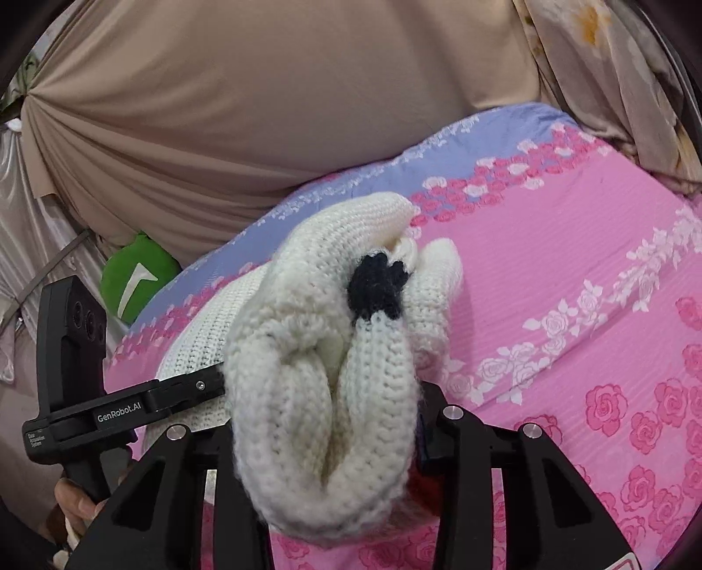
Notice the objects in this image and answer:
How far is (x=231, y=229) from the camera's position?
766 mm

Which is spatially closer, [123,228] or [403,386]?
[403,386]

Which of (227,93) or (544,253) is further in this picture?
(227,93)

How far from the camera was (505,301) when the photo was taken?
211 millimetres

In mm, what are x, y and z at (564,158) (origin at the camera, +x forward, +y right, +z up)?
(289, 336, 215)

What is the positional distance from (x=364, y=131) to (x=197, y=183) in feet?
1.559

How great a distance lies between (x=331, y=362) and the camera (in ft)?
0.275

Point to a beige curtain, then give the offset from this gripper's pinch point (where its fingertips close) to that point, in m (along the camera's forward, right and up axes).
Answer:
(263, 110), offset (0.340, -0.194, 0.437)

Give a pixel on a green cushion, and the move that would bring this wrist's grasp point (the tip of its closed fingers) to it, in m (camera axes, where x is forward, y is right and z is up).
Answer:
(132,276), offset (0.607, -0.794, 0.098)

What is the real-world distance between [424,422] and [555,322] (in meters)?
0.170

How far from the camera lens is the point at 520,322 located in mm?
190

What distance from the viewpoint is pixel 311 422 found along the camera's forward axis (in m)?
0.066

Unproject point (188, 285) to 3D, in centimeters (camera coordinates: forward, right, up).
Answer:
(61.2, -42.6, 2.3)

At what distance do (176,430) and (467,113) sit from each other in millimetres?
683

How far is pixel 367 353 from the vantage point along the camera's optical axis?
8.1 cm

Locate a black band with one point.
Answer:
(377, 290)

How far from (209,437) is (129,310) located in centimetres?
105.1

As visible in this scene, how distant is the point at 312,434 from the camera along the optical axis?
65 millimetres

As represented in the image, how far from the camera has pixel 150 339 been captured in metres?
0.550
